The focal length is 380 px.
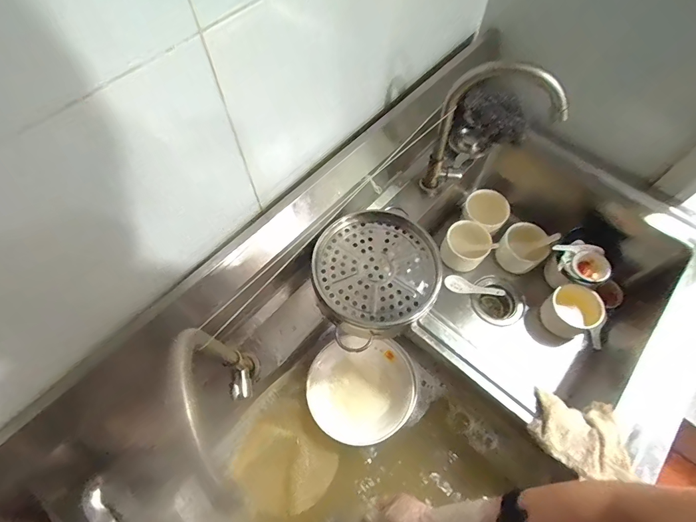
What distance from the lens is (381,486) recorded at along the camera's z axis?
550 millimetres

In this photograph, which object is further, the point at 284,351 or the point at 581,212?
the point at 581,212

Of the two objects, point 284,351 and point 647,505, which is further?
point 284,351

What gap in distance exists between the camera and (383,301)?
54.8 cm

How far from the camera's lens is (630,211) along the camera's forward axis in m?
0.707

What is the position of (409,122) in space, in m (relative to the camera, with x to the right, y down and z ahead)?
(0.098, -0.223, 0.605)

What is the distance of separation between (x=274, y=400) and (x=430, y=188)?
449mm

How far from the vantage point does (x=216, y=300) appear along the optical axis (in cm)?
49.2

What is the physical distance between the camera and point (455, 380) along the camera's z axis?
0.607 m

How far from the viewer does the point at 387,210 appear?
1.983 feet

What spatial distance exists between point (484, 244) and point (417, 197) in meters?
0.213

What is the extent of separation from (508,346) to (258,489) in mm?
522

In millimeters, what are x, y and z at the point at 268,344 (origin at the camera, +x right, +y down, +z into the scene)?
(-118, 123, 562)

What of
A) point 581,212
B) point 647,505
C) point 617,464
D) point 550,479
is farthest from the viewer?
point 581,212

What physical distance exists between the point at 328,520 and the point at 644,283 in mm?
719

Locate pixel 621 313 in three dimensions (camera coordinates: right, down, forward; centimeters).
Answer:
(56.6, 10.9, 77.0)

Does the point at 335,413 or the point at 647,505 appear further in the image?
the point at 335,413

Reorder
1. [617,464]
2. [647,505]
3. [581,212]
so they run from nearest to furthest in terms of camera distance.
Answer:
1. [647,505]
2. [617,464]
3. [581,212]

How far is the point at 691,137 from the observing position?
616 mm

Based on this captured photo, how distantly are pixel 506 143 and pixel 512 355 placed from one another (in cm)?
41.9

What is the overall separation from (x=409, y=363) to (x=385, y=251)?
0.619ft

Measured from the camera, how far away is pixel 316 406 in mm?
596

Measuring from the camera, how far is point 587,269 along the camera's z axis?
75.8 centimetres
